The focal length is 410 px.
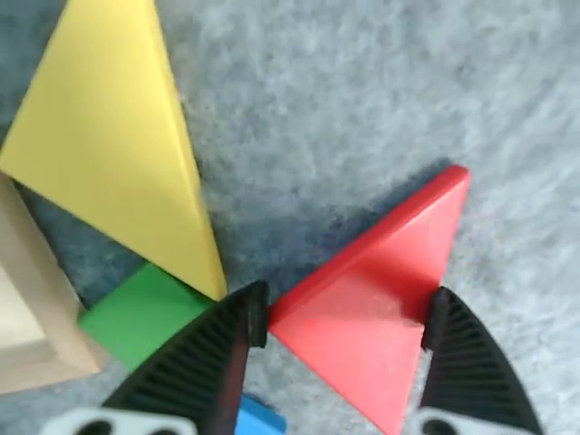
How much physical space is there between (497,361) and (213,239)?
7.8 cm

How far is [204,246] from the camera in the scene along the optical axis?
0.366ft

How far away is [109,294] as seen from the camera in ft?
0.402

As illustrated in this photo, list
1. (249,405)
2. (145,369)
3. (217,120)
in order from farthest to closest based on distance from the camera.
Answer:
(249,405), (217,120), (145,369)

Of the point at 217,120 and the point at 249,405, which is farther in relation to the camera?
the point at 249,405

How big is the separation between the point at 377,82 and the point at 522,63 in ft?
0.114

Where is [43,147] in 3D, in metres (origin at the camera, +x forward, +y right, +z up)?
(0.102, -0.064, 0.018)

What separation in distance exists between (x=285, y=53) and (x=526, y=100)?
61mm

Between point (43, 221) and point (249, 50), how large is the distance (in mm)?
79

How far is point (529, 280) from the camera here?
0.401 feet

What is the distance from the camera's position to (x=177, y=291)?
11.8 cm

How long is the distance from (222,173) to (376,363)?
0.071 m

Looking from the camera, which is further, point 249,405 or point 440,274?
point 249,405

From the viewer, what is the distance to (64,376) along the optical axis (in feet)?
0.429

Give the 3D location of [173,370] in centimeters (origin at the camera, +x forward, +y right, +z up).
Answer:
(8.5, -2.6, -3.2)

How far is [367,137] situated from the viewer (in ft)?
0.353

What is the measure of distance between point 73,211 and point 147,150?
28mm

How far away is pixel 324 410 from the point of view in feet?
0.474

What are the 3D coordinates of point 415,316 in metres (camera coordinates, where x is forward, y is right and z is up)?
(0.117, 0.033, -0.028)

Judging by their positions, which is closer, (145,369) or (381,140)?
(145,369)

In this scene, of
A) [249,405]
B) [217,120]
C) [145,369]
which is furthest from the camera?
[249,405]

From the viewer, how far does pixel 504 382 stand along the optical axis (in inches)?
3.32

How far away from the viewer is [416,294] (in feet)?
0.372
